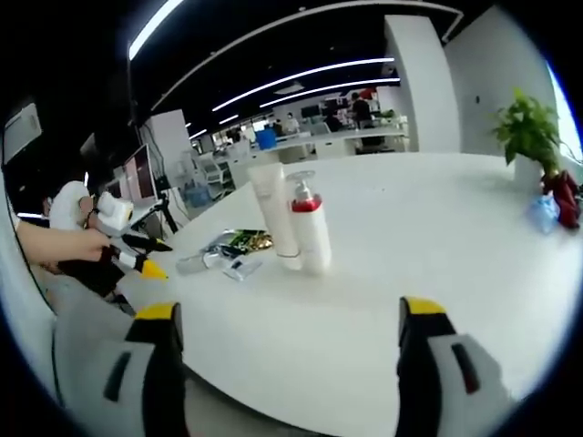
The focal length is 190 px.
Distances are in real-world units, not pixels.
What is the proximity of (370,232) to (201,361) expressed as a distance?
37.9 cm

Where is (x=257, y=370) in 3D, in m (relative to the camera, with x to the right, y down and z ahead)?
(-0.039, 0.184, 0.170)

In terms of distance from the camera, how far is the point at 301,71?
12.279ft

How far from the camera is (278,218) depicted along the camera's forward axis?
0.285 meters

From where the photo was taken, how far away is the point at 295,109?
204.56 inches

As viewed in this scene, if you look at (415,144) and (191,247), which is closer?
(191,247)

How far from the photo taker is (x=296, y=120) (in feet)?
16.734

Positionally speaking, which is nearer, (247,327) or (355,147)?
(247,327)

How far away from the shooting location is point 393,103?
414.7 cm

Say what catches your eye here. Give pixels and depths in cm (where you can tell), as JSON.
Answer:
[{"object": "tube", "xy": [271, 216], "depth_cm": 28.8}, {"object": "potted plant", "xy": [528, 144]}]

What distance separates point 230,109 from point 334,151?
4.302m

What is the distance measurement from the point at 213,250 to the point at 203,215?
0.350 meters

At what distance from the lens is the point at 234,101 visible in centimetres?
475.5

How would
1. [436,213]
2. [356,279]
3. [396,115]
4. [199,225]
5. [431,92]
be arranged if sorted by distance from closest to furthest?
[356,279] < [436,213] < [199,225] < [431,92] < [396,115]

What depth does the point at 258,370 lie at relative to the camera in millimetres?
171

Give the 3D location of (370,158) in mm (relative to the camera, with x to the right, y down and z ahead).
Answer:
(427, -310, 919)

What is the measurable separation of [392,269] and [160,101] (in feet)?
15.876

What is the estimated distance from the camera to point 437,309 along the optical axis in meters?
0.066
